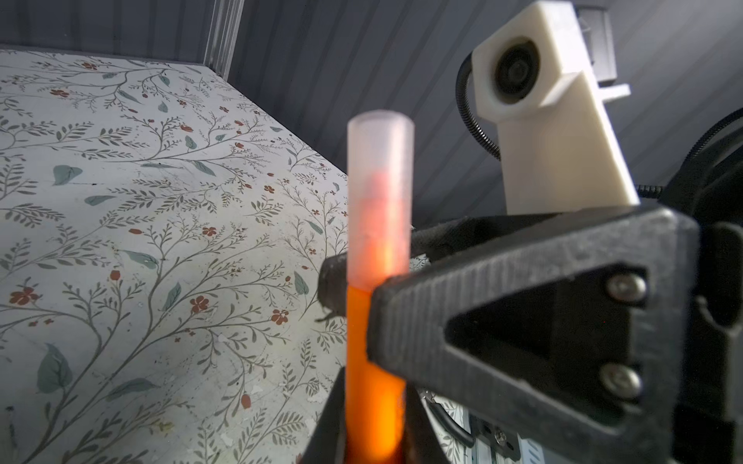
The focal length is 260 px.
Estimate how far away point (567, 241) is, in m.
0.059
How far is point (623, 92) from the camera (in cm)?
10.3
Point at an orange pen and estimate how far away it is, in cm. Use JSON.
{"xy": [377, 442], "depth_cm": 5.9}
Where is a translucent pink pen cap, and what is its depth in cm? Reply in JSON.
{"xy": [375, 131], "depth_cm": 5.6}
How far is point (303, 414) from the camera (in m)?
0.231
